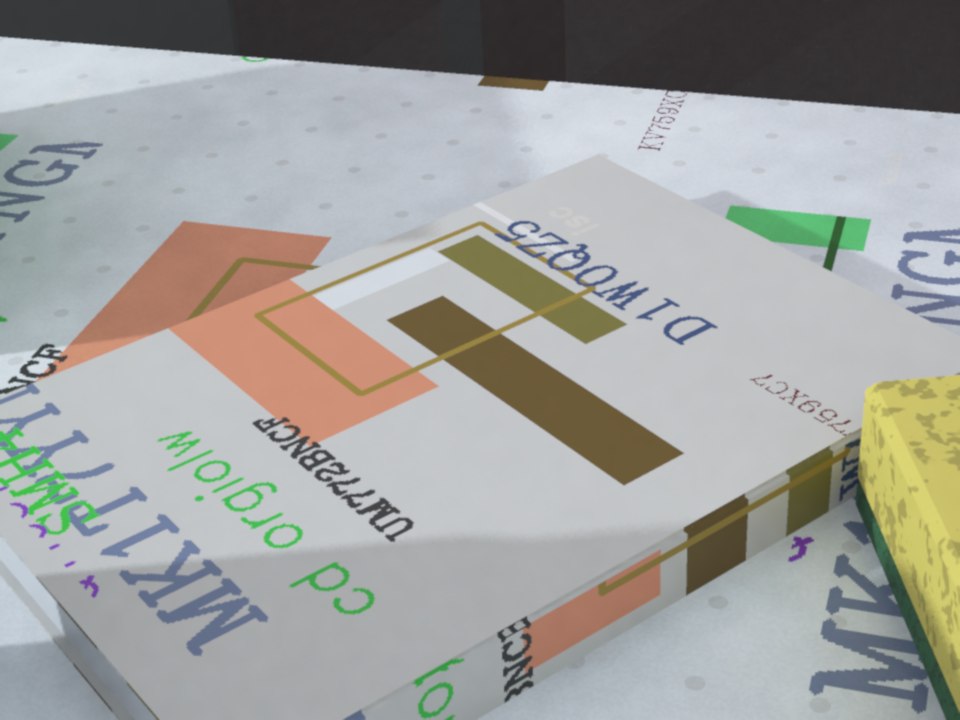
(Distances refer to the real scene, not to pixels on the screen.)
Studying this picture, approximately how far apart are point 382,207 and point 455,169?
0.095 feet

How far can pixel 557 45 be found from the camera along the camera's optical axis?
188.6cm

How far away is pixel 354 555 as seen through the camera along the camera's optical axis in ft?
1.038

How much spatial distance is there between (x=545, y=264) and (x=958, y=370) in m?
0.100

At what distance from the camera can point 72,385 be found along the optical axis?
0.370 m

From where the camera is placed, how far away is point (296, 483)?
336 mm

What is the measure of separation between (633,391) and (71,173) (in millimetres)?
213

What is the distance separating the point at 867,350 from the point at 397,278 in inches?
4.36

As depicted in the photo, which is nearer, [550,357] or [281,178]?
[550,357]

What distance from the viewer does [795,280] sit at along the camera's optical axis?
0.391 meters

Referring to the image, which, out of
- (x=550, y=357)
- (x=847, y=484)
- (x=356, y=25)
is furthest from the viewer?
(x=356, y=25)

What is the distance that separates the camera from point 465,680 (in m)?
0.295

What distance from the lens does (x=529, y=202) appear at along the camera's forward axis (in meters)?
0.430

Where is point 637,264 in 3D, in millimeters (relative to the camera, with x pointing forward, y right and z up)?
(401, 37, 23)

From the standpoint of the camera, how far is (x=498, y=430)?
34.8 cm

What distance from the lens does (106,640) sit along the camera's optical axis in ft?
0.986

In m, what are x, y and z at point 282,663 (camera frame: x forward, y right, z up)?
(0.293, -0.034, -0.053)

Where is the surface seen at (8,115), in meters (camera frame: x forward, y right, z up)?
(0.530, -0.148, 0.077)

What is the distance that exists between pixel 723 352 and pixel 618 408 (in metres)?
0.031

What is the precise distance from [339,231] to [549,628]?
7.10 inches

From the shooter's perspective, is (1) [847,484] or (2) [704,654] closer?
(2) [704,654]

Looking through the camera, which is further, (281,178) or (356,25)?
(356,25)

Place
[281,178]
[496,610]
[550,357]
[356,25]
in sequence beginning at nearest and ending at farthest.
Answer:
[496,610], [550,357], [281,178], [356,25]
